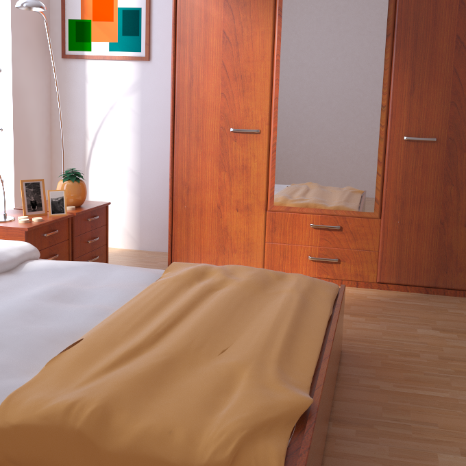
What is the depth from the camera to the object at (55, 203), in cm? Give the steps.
Opposite edges: (57, 189), (57, 215)
Actual size across the line of sight: about 13.5 cm
Apparent size = 215 - 189 = 26 px
Focal length: about 610 px
Depth = focal length * actual size / apparent size = 610 * 13.5 / 26 = 316.7 cm
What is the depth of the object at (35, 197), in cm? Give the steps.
Opposite edges: (31, 179), (35, 215)
Actual size across the line of sight: about 18.8 cm
Apparent size = sqrt((35 - 31)^2 + (215 - 179)^2) = 36 px
Depth = focal length * actual size / apparent size = 610 * 18.8 / 36 = 318.6 cm
